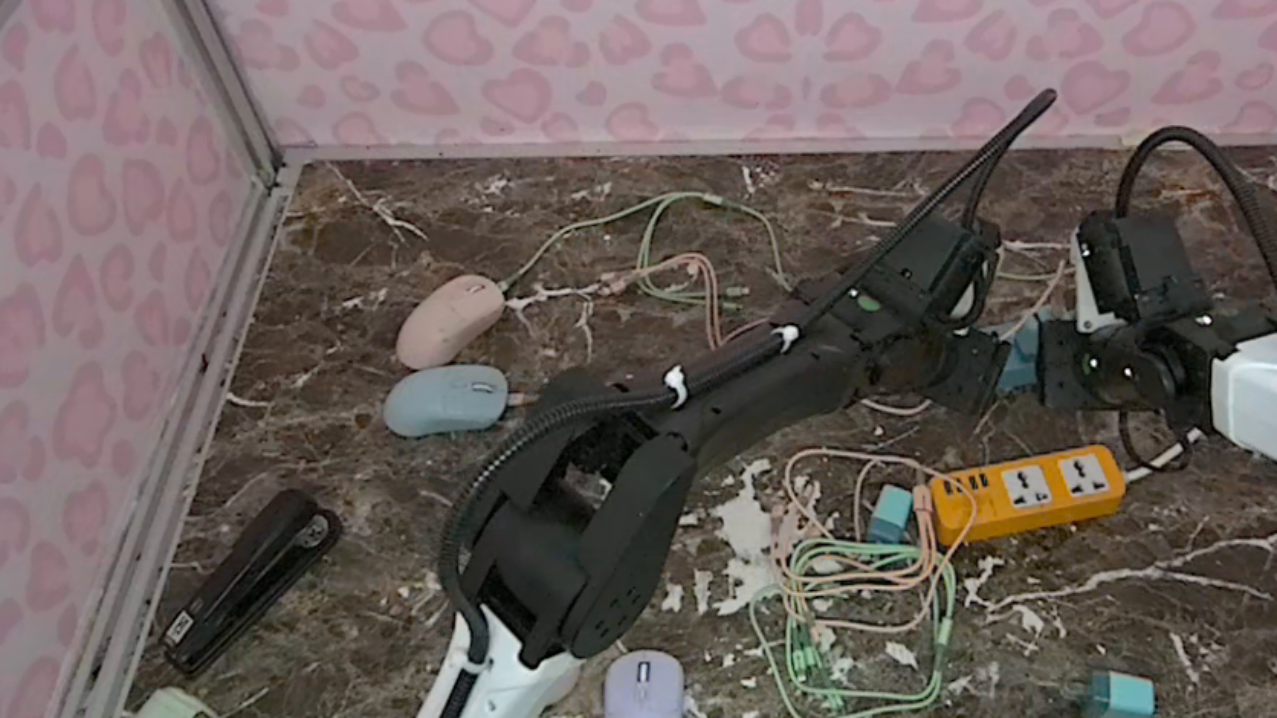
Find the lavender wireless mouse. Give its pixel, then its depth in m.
(645, 689), 0.843 m
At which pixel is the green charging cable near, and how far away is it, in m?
(769, 627), 0.902 m
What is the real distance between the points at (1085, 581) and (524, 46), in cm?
73.9
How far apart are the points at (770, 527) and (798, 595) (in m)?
0.067
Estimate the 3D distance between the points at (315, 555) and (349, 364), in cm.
19.5
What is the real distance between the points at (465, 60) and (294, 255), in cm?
26.4
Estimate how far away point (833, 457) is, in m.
0.999
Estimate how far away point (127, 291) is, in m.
1.044
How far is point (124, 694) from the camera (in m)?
0.886
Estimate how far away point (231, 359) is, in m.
1.096
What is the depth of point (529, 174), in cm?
122.9
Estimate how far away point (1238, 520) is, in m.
0.964
